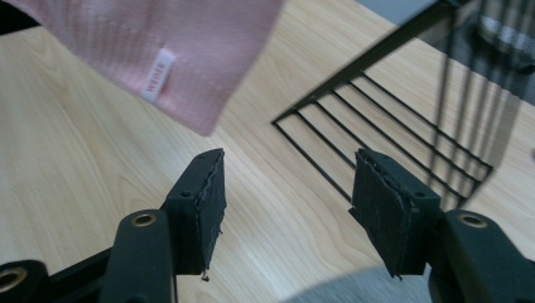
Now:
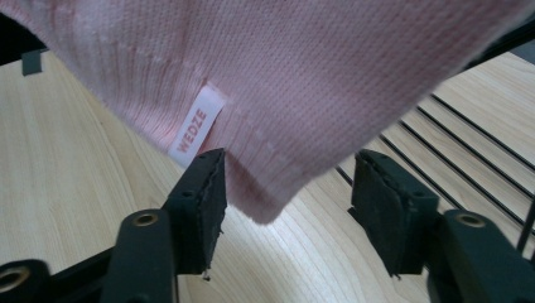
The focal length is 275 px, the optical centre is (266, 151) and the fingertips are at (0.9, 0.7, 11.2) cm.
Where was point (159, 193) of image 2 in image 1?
[128, 170]
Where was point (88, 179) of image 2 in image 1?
[53, 160]
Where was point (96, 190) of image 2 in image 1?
[62, 170]
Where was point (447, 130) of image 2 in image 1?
[384, 110]
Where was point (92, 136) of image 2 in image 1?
[55, 120]
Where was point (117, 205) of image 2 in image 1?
[86, 183]
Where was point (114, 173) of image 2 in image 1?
[80, 154]
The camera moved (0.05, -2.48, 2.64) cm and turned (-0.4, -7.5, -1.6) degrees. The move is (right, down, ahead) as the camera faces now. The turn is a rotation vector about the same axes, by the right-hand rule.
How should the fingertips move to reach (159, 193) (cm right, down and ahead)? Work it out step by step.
Same point in image 1: (128, 170)
Lens distortion: small
Without the rotation = (128, 170) rotated by (0.4, 7.5, 1.6) degrees = (170, 164)
Shift in y = 164 - 193 = -29 px
Pixels from centre = 164 - 151 = 13 px
Depth = (focal length · move down - pixels from centre · move ahead) / shift = (275 · (-2.48) - 13 · 2.64) / (-29) = (-682 - 34.32) / (-29) = -716.32 / (-29) = 24.7 cm
Right of the camera = (x - centre x) · depth / focal length = (159 - 266) · 24.7 / 275 = -9.6 cm
Down from the camera = (y - centre y) · depth / focal length = (193 - 151) · 24.7 / 275 = 3.8 cm
From the fingertips = (right, down, depth) - fingertips = (-9.6, 3.8, 24.7) - (0.9, 0.7, 11.2) = (-10.5, 3.1, 13.5) cm
Between the fingers? no
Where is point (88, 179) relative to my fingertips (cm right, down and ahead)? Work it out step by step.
Same point in image 1: (53, 160)
Lens distortion: small
Without the rotation = (53, 160) rotated by (0.4, 7.5, 1.6) degrees = (105, 152)
Shift in y = 152 - 179 = -27 px
Pixels from centre = 152 - 151 = 1 px
Depth = (focal length · move down - pixels from centre · move ahead) / shift = (275 · (-2.48) - 1 · 2.64) / (-27) = (-682 - 2.64) / (-27) = -684.64 / (-27) = 25.4 cm
Right of the camera ≈ -16.6 cm
Down from the camera ≈ 2.7 cm
From the fingertips = (right, down, depth) - fingertips = (-16.6, 2.7, 25.4) - (0.9, 0.7, 11.2) = (-17.5, 2.0, 14.2) cm
Between the fingers? no
